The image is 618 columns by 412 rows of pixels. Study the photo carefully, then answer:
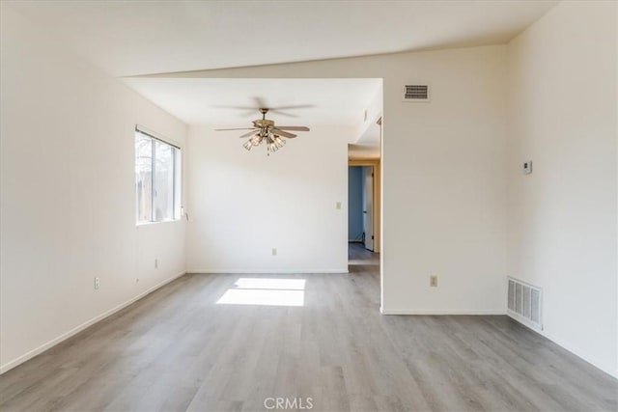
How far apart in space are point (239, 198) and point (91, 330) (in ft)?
10.2

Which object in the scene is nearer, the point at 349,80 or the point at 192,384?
the point at 192,384

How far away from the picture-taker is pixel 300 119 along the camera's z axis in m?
5.25

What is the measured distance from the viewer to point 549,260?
2.91 metres

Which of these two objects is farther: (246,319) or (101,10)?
(246,319)

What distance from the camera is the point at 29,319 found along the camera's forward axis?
8.25ft

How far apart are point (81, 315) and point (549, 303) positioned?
13.4ft

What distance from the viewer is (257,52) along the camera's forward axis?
10.5ft

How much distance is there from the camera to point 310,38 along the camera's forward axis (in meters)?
2.99

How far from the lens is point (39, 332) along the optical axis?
2.60m

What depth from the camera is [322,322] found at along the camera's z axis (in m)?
3.30

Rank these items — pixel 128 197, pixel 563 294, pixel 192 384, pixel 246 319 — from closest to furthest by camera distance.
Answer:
pixel 192 384 → pixel 563 294 → pixel 246 319 → pixel 128 197

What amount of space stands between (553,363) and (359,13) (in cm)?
294

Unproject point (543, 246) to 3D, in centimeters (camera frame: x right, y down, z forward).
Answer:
(204, 35, 300)

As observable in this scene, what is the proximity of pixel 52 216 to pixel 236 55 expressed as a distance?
6.84ft

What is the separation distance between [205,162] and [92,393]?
4207 mm

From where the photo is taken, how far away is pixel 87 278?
3.19 meters

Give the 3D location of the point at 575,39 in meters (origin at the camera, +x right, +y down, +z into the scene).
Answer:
(2.04, -1.28, 2.64)

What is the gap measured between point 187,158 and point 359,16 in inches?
156

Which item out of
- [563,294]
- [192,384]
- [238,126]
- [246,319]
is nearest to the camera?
[192,384]

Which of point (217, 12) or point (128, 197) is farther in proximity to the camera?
point (128, 197)

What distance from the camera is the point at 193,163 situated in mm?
5785

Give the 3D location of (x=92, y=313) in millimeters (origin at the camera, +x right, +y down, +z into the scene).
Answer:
(-2042, 1010, 3244)
